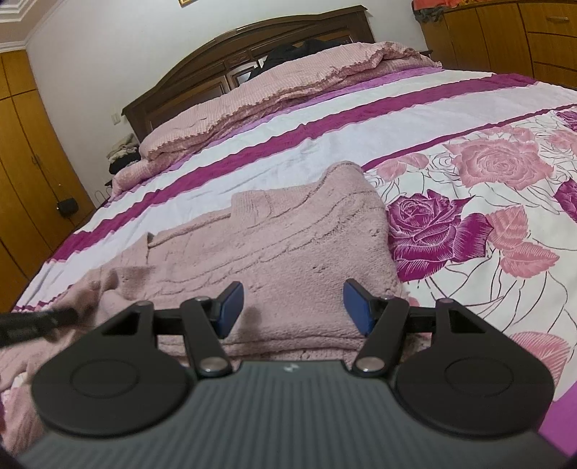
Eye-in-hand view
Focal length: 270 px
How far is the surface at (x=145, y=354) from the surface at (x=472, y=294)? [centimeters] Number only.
14.9
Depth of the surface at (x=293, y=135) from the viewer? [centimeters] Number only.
57.4
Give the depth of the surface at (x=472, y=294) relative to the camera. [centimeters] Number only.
11.8
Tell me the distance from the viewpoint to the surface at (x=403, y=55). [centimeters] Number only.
97.0
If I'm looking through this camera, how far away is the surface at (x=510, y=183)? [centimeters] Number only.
16.9
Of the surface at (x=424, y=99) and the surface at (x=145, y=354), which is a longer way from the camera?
surface at (x=424, y=99)
